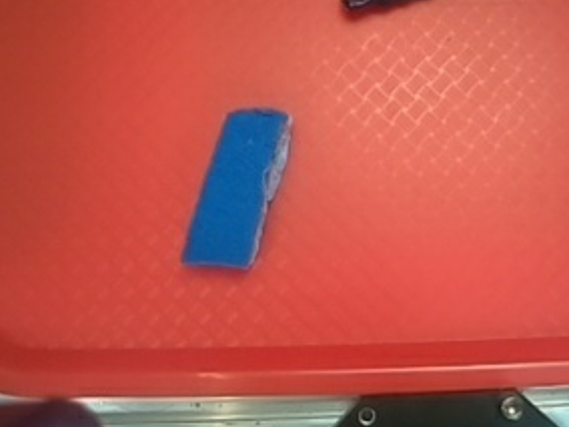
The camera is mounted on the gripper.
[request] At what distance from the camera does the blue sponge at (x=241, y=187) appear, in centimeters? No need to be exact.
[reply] Close to 28 cm.
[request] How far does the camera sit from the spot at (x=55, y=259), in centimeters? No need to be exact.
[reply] The spot at (x=55, y=259) sits about 30 cm away.
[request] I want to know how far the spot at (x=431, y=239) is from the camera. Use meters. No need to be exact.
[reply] Estimated at 0.28 m.
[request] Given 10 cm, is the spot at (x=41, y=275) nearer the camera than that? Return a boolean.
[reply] False
